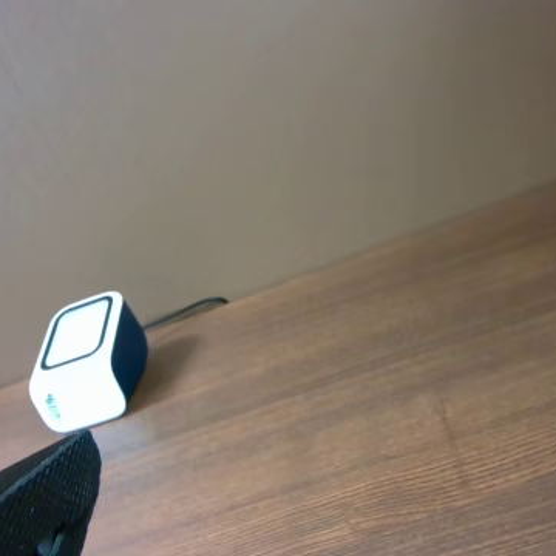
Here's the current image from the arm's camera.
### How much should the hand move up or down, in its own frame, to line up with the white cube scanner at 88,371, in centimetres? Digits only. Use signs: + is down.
+20.4

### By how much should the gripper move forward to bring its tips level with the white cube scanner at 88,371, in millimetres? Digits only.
315

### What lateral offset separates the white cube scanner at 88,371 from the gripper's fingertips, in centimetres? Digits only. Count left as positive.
+23.8

